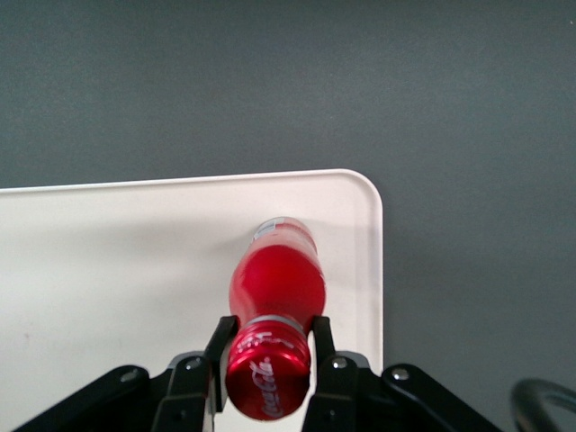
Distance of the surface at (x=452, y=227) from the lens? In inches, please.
Looks like 11.7 inches.
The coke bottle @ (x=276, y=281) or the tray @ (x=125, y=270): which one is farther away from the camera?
The farther one is the tray.
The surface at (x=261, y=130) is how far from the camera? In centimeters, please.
Roughly 27.4 centimeters from the viewpoint.
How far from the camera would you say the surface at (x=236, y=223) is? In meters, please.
I'd say 0.285 meters.
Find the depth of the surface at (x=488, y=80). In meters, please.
Around 0.274 meters.
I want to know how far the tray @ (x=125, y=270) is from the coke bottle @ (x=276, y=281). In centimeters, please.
Close to 19.1 centimeters.
